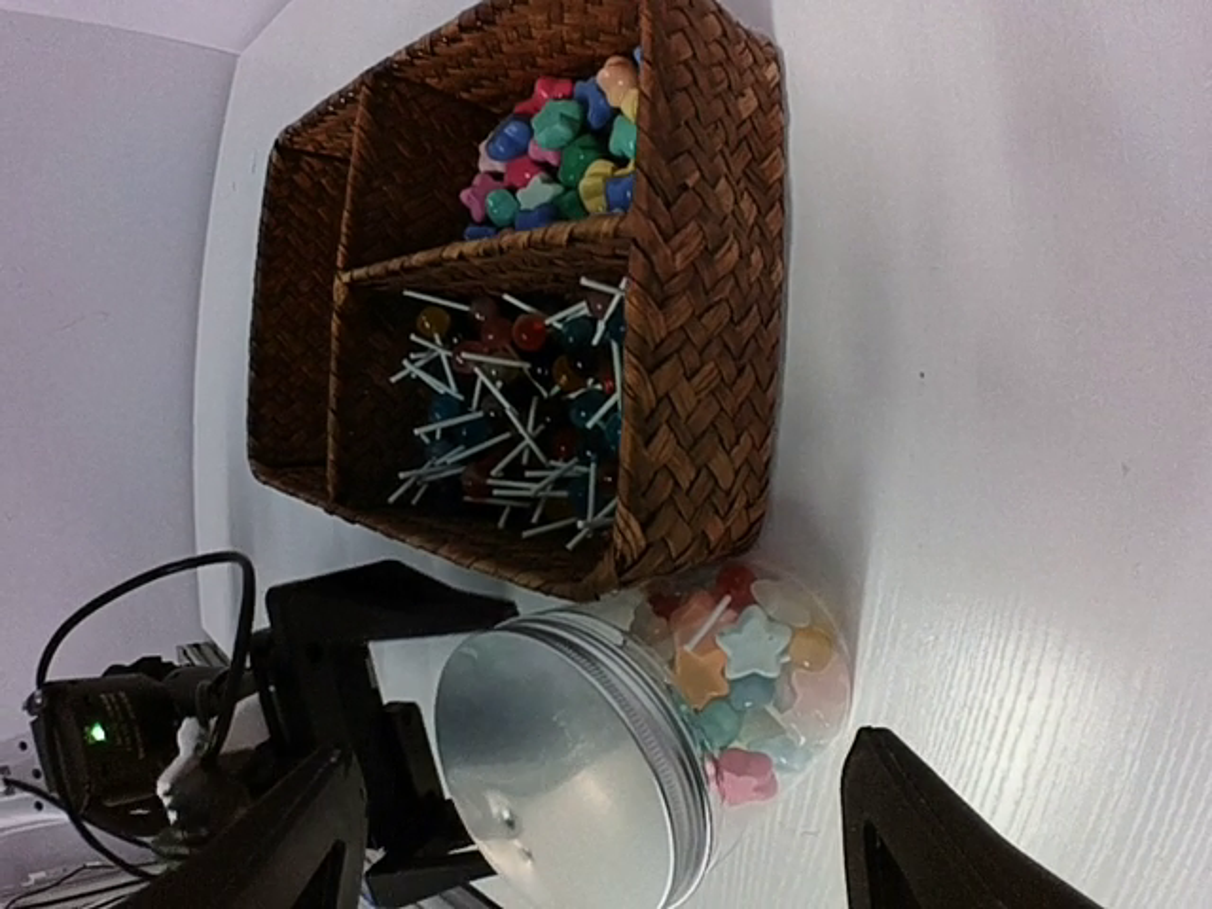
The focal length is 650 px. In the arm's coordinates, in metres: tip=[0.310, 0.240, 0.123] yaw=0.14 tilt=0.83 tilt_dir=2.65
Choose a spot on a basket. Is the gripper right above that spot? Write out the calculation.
Basket: pixel (695, 247)
Going straight down, the gripper lands at: (858, 613)
Gap right in the image ~ -0.021 m
Gap up in the image ~ 0.104 m
Image right, in the arm's axes = (cos(yaw), sin(yaw)) = (cos(0.14), sin(0.14)) = (0.990, 0.140)
Image up, in the arm's axes = (-sin(yaw), cos(yaw)) = (-0.140, 0.990)
Move = gap right * image right + gap up * image up = -0.021 * (0.990, 0.140) + 0.104 * (-0.140, 0.990) = (-0.035, 0.100) m
Target = tip + move = (0.310, 0.240) + (-0.035, 0.100) = (0.275, 0.340) m
Distance to move = sqrt((-0.035)**2 + 0.100**2) = 0.106 m
Lined up (within 0.02 m)? 0.106 >= 0.02, so no
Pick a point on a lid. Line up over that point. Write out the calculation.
Lid: pixel (574, 771)
Going straight down, the gripper lands at: (858, 613)
Gap right in the image ~ -0.028 m
Gap up in the image ~ -0.017 m
Image right, in the arm's axes = (cos(yaw), sin(yaw)) = (cos(0.14), sin(0.14)) = (0.990, 0.140)
Image up, in the arm's axes = (-sin(yaw), cos(yaw)) = (-0.140, 0.990)
Move = gap right * image right + gap up * image up = -0.028 * (0.990, 0.140) + (-0.017) * (-0.140, 0.990) = (-0.025, -0.021) m
Target = tip + move = (0.310, 0.240) + (-0.025, -0.021) = (0.285, 0.219) m
Distance to move = sqrt((-0.025)**2 + (-0.021)**2) = 0.033 m
Lined up before the move (within 0.02 m)? 0.033 >= 0.02, so no
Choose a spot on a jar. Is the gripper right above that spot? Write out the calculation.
Jar: pixel (616, 730)
Going straight down, the gripper lands at: (858, 613)
Gap right in the image ~ -0.016 m
Gap up in the image ~ -0.003 m
Image right, in the arm's axes = (cos(yaw), sin(yaw)) = (cos(0.14), sin(0.14)) = (0.990, 0.140)
Image up, in the arm's axes = (-sin(yaw), cos(yaw)) = (-0.140, 0.990)
Move = gap right * image right + gap up * image up = -0.016 * (0.990, 0.140) + (-0.003) * (-0.140, 0.990) = (-0.015, -0.005) m
Target = tip + move = (0.310, 0.240) + (-0.015, -0.005) = (0.295, 0.235) m
Distance to move = sqrt((-0.015)**2 + (-0.005)**2) = 0.016 m
Lined up (within 0.02 m)? 0.016 < 0.02, so yes
